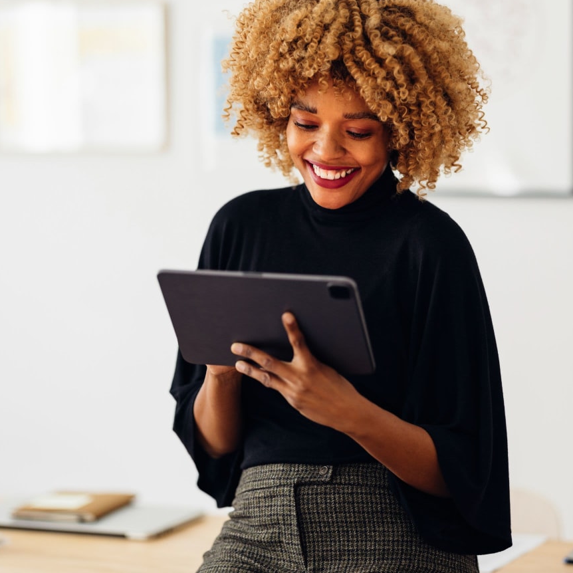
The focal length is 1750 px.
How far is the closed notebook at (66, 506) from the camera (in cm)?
319.7
